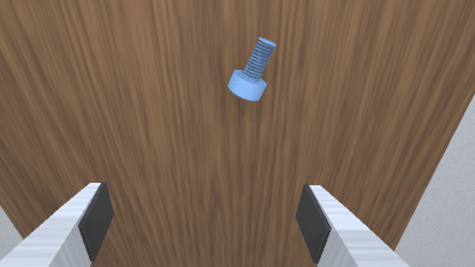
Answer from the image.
- what's the side-to-side gap from the fingers to the bolt
Round it. Reply in plain English.
- 4 cm to the right, roughly.
- My camera shows pixel <297, 59>; should I move up or down in this frame to point straight at it? Reply in plain English.
- I'd say up.
- how do i move the hand so it points straight at pixel <148, 66>, left/right and up/down
Round it. Reply in plain English.
- Slide 5 cm to the left and 1 cm up.
